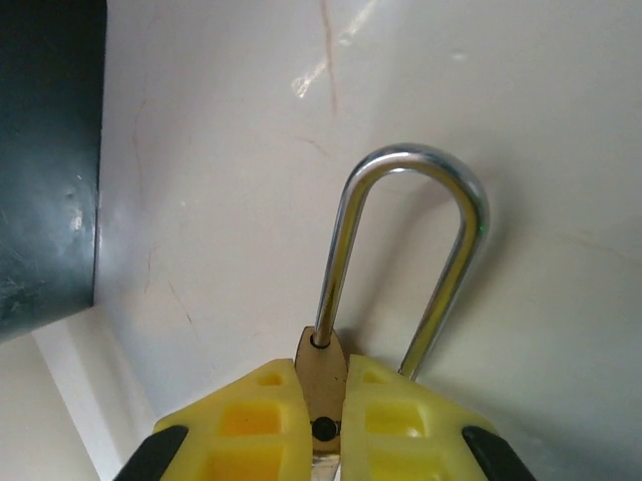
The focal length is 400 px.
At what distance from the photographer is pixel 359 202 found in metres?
0.074

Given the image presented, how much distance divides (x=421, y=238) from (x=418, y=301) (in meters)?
0.014

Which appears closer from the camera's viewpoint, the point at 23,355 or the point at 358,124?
the point at 358,124

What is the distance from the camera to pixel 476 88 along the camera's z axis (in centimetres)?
6.1

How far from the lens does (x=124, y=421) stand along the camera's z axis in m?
0.345

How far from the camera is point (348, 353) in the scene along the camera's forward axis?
4.02 inches

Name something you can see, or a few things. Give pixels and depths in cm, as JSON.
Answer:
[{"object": "padlock", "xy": [321, 350], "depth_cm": 9.2}, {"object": "pale table", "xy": [562, 121], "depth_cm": 5.4}, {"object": "silver shackle", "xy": [401, 165], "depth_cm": 6.5}]

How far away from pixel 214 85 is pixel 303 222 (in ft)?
0.148

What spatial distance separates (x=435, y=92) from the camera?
65 millimetres

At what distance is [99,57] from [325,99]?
0.367ft

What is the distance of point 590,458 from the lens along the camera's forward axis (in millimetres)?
67

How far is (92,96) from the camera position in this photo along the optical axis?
156 millimetres

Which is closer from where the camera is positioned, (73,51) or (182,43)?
(182,43)

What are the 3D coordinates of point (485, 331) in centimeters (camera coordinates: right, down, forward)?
(3.1, 1.7, 7.3)

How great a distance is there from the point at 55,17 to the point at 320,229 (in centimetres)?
11.5

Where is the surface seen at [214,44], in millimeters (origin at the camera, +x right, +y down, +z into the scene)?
(-27, -50, 100)

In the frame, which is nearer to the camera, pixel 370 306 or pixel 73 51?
pixel 370 306

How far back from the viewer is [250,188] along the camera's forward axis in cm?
10.9
